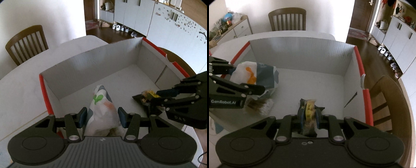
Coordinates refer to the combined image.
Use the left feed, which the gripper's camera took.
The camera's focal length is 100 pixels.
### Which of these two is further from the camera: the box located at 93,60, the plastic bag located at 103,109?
the box

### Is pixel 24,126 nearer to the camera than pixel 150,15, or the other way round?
That would be pixel 24,126.

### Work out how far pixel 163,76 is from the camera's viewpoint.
It's roughly 23.3 cm from the lens.

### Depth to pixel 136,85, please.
That's 27.4 cm.

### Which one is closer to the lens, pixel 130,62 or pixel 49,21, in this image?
Pixel 130,62, it seems.

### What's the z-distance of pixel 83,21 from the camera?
It's roughly 98.0 cm from the lens.

